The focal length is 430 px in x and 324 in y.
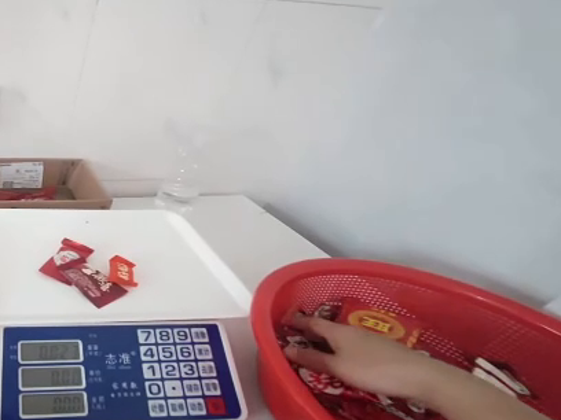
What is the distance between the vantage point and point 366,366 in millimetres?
454

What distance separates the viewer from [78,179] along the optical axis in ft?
2.248

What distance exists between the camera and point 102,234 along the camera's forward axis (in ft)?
1.702

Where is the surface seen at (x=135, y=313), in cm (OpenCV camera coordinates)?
(-12.1, 13.5, 43.0)

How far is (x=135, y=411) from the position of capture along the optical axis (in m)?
0.411

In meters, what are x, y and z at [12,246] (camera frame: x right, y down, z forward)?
(-0.262, 0.064, 0.430)

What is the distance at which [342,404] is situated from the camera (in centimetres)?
52.7

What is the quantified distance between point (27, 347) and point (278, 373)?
0.208m

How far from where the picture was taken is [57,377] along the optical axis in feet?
1.238

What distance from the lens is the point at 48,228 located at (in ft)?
1.600

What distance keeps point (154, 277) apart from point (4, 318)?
175 mm

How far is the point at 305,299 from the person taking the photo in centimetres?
60.3

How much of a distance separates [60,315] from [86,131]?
40.2 centimetres

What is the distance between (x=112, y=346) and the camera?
416mm

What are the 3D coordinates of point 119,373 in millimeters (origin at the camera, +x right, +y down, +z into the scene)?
(-131, 205, 414)
